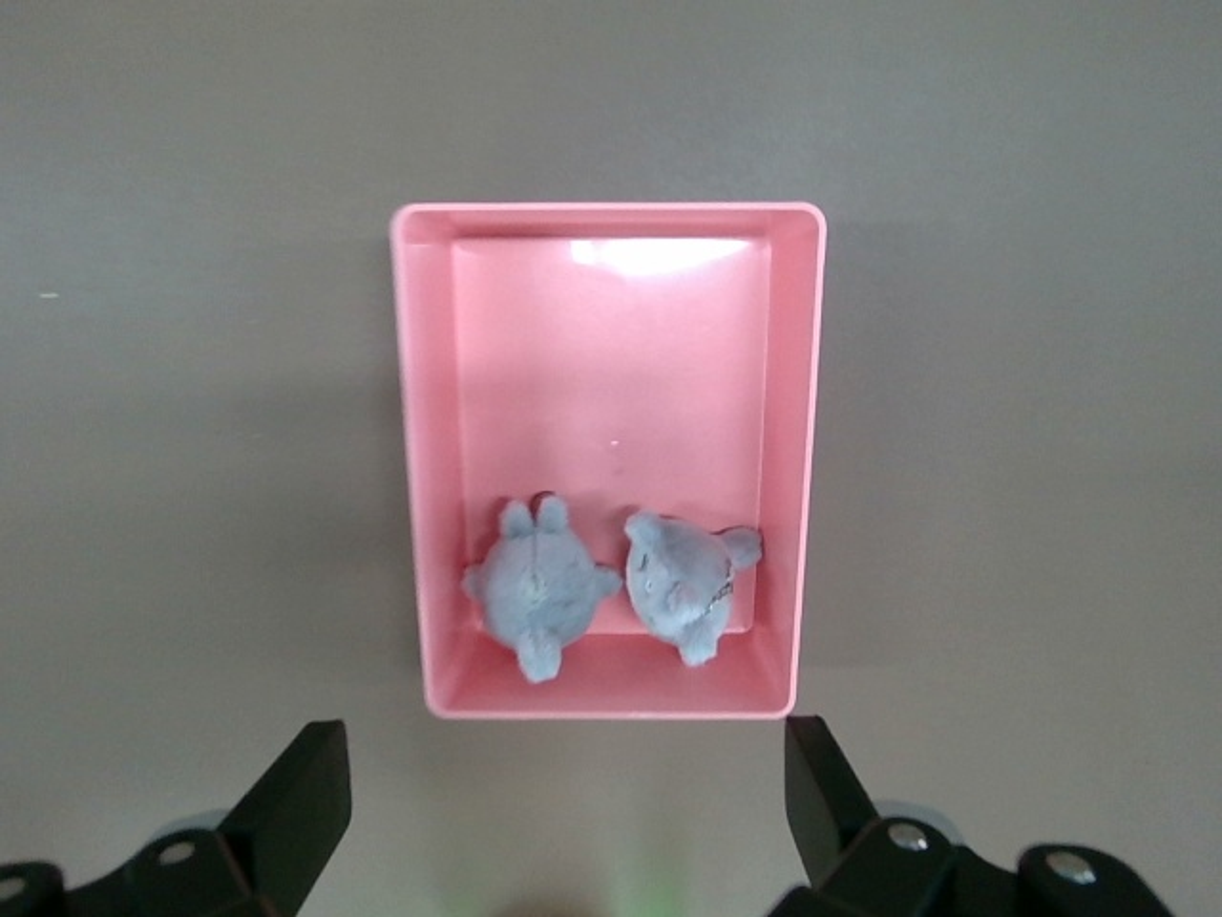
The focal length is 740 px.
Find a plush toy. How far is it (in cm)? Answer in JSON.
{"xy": [541, 587], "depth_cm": 49.3}
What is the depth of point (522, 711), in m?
0.485
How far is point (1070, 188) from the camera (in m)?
0.489
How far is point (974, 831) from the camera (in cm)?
61.7
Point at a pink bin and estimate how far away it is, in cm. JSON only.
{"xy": [613, 358], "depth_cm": 52.1}
